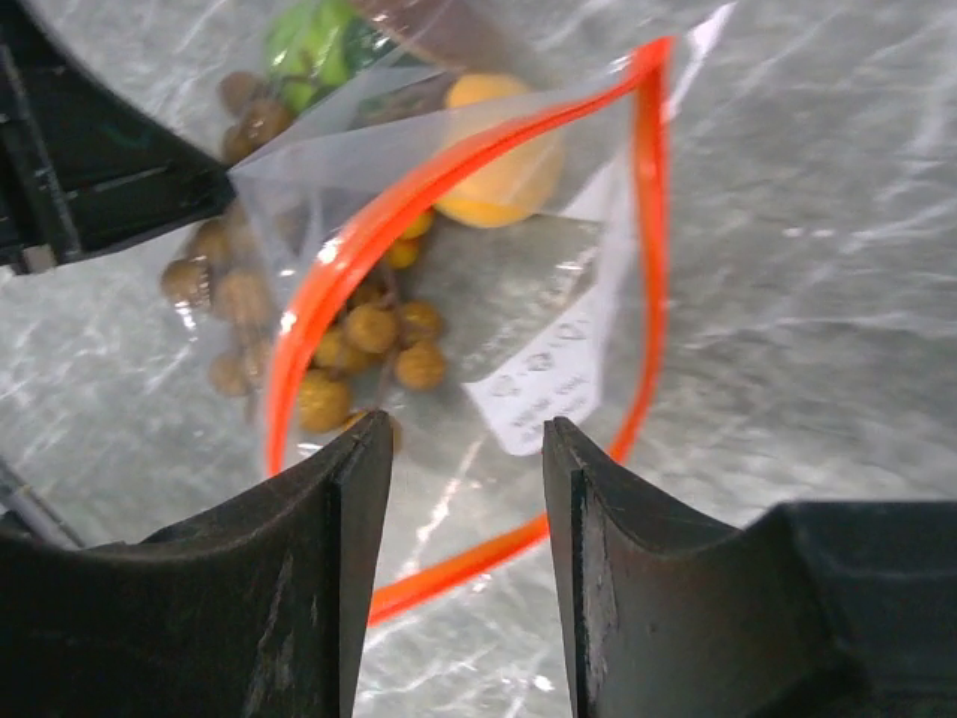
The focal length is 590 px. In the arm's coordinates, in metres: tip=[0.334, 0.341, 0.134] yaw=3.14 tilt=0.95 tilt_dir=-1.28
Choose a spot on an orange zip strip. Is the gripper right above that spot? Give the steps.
Orange zip strip: pixel (391, 213)
Spot straight below the gripper: (586, 395)
Gap right in the image ~ -0.008 m
Gap up in the image ~ 0.047 m
Image right, in the arm's axes = (cos(yaw), sin(yaw)) = (cos(3.14), sin(3.14)) = (-1.000, 0.002)
Image up, in the arm's axes = (-sin(yaw), cos(yaw)) = (-0.002, -1.000)
Move = gap right * image right + gap up * image up = -0.008 * (-1.000, 0.002) + 0.047 * (-0.002, -1.000) = (0.008, -0.047) m
Goal = tip + move = (0.334, 0.341) + (0.008, -0.047) = (0.342, 0.294) m
Length of the move = sqrt(0.008**2 + (-0.047)**2) = 0.048 m
Lined up (within 0.02 m)? 0.048 >= 0.02, so no
